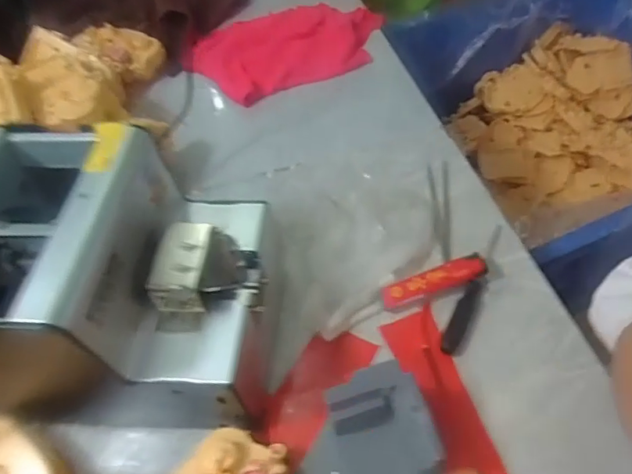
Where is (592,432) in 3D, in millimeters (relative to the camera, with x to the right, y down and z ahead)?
(170, 120, 293)

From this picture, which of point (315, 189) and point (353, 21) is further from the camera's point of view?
point (353, 21)

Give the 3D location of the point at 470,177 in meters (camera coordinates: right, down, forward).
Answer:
(0.135, -0.052, 0.422)

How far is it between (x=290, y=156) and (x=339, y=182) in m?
0.06

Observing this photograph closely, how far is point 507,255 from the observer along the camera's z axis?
1.234 ft

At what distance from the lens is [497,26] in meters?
0.70

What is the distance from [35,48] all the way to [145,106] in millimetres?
114

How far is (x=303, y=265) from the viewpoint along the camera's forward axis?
0.38 m

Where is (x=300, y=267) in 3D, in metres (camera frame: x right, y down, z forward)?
(-0.011, 0.024, 0.381)

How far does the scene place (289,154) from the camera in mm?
469

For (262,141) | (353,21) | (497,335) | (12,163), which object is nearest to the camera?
(12,163)

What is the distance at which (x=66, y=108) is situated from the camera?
437mm

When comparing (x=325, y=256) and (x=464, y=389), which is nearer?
(x=464, y=389)

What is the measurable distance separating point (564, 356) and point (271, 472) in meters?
0.20

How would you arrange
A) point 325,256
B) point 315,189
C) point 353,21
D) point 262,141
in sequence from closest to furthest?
point 325,256, point 315,189, point 262,141, point 353,21

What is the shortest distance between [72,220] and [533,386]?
11.30 inches

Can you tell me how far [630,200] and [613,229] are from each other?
0.766ft

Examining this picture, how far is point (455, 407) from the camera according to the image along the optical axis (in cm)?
30.6

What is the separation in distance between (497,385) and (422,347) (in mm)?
54

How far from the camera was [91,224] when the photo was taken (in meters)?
0.25

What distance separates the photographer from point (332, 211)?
41.7 cm

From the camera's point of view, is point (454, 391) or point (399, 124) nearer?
point (454, 391)

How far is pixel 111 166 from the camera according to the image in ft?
0.88
